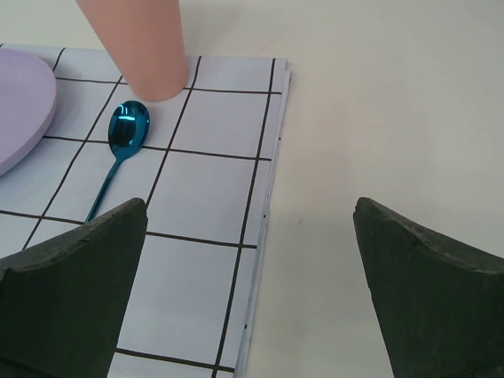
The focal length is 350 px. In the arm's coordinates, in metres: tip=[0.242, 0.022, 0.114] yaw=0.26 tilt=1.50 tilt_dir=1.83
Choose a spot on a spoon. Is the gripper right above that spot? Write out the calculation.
Spoon: pixel (129, 124)
Where the gripper would land: (261, 283)
Offset right in the picture ≈ -0.113 m
Offset up in the picture ≈ 0.134 m
Picture right, in the arm's axes = (cos(yaw), sin(yaw)) = (cos(0.26), sin(0.26)) = (0.966, 0.257)
Picture up, in the arm's axes = (-sin(yaw), cos(yaw)) = (-0.257, 0.966)
Move = offset right × picture right + offset up × picture up = -0.113 × (0.966, 0.257) + 0.134 × (-0.257, 0.966) = (-0.144, 0.100) m
Goal = tip + move = (0.242, 0.022) + (-0.144, 0.100) = (0.098, 0.122) m
Distance to move = √((-0.144)² + 0.100²) = 0.175 m
Lined up (within 0.02 m)? 0.175 ≥ 0.02, so no
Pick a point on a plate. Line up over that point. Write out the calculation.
Plate: pixel (11, 85)
Where the gripper would land: (261, 283)
Offset right in the picture ≈ -0.266 m
Offset up in the picture ≈ 0.213 m
Picture right, in the arm's axes = (cos(yaw), sin(yaw)) = (cos(0.26), sin(0.26)) = (0.966, 0.257)
Picture up, in the arm's axes = (-sin(yaw), cos(yaw)) = (-0.257, 0.966)
Move = offset right × picture right + offset up × picture up = -0.266 × (0.966, 0.257) + 0.213 × (-0.257, 0.966) = (-0.312, 0.137) m
Goal = tip + move = (0.242, 0.022) + (-0.312, 0.137) = (-0.070, 0.159) m
Distance to move = √((-0.312)² + 0.137²) = 0.341 m
Lined up before moving (within 0.02 m)? 0.341 ≥ 0.02, so no
